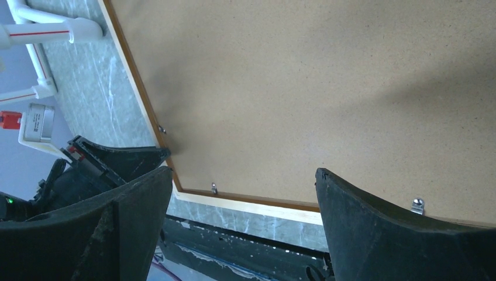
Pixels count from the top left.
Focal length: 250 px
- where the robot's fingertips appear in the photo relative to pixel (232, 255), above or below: above
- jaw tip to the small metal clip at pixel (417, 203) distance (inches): 6
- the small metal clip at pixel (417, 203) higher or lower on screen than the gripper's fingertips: lower
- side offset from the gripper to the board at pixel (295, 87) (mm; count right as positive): 44
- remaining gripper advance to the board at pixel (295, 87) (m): 0.10
